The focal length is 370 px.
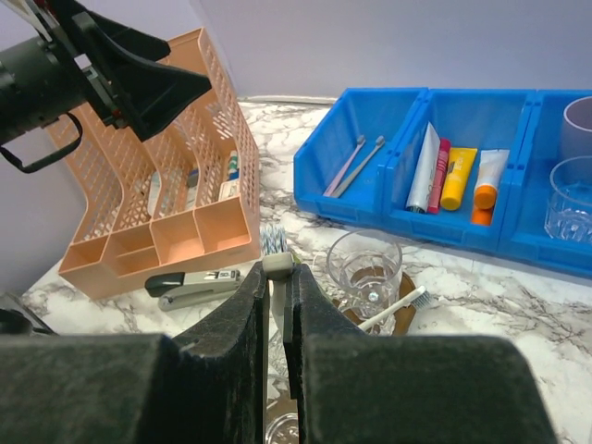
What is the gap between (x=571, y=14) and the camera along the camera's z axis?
53.4 centimetres

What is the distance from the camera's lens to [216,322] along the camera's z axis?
0.280ft

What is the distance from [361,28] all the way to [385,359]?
0.809 metres

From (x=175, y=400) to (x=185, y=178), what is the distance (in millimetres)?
800

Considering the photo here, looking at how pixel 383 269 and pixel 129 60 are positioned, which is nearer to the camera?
pixel 129 60

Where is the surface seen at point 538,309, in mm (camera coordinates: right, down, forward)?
(283, 100, 422)

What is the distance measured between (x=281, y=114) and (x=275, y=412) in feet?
2.861

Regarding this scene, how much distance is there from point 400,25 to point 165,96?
1.788 ft

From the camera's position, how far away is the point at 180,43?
64.4cm

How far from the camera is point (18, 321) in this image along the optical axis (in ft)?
1.636

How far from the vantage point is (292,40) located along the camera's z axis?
32.91 inches

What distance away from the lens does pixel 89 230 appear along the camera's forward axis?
0.678m

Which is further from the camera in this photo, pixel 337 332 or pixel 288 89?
pixel 288 89

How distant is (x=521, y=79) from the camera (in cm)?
63.0

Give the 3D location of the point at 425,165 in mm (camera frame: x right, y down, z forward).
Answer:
(198, -90, 560)

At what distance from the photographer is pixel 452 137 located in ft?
2.034

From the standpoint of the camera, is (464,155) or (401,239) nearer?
(401,239)
